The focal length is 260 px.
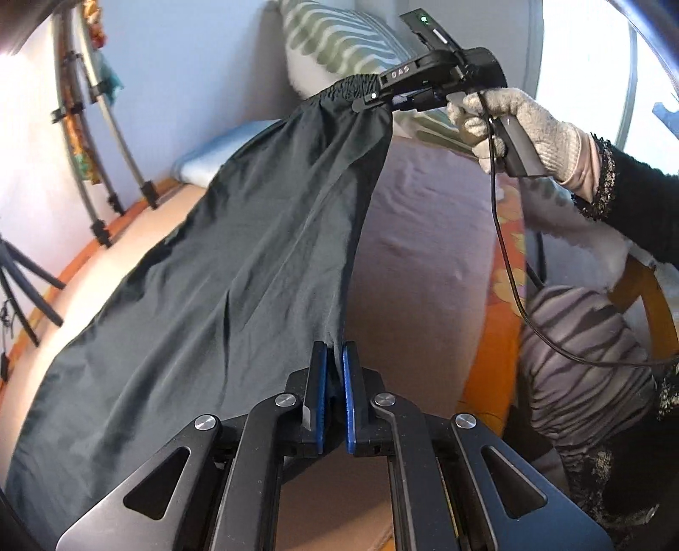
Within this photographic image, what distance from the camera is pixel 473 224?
28.7 centimetres

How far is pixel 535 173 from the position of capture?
0.16 meters

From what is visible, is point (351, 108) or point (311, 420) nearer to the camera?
point (311, 420)

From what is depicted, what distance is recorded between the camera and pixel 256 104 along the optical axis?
0.53 metres

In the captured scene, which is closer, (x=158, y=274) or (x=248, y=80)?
(x=158, y=274)

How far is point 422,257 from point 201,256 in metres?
0.22

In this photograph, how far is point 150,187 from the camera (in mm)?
323

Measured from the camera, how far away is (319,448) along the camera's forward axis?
0.203 ft

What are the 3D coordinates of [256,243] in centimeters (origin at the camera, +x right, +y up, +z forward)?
(-6.8, 3.2, 22.5)

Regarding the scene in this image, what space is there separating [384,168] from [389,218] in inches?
5.49

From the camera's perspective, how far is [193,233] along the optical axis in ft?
0.83

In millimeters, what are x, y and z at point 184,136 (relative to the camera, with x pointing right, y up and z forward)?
(-311, 303, 419)

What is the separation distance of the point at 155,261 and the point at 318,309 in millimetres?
207

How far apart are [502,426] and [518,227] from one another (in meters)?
0.27

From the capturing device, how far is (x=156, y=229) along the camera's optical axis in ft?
1.01

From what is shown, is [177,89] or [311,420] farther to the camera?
[177,89]

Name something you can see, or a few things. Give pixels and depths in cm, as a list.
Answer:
- bed (425, 221): 29.0 cm
- dark pants (238, 271): 21.1 cm

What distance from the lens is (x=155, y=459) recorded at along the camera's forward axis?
0.142 feet
